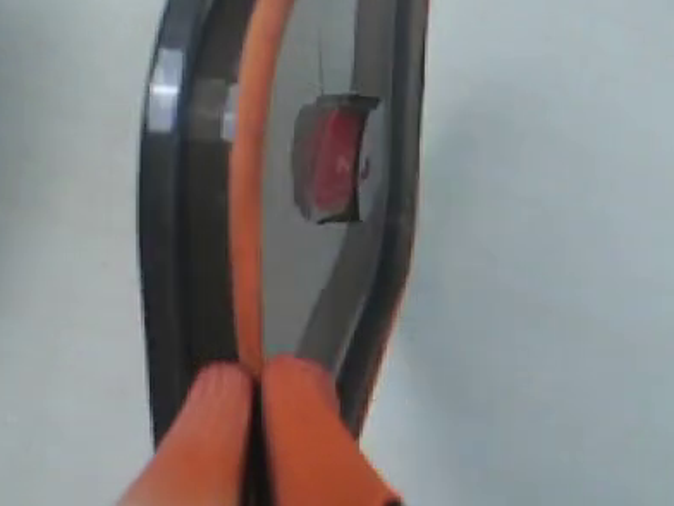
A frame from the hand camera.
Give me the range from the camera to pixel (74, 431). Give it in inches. 11.1in from the camera.
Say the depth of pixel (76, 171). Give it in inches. About 11.8in from the camera.
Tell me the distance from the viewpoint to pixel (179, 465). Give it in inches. It's 3.4in away.
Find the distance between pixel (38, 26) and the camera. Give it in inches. 12.1in from the camera.
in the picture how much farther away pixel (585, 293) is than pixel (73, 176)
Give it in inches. 2.9in.
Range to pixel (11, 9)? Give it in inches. About 12.0in.
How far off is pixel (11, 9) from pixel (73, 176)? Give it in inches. I get 2.7in.
